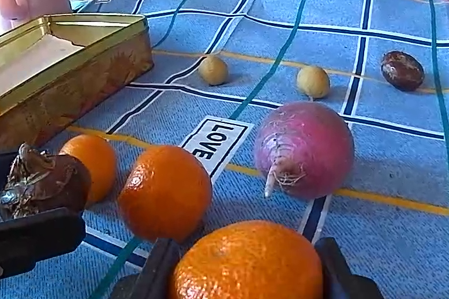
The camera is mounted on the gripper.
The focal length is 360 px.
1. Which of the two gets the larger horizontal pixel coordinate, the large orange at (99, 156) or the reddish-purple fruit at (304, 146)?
The reddish-purple fruit
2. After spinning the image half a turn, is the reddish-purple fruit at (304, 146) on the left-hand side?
Yes
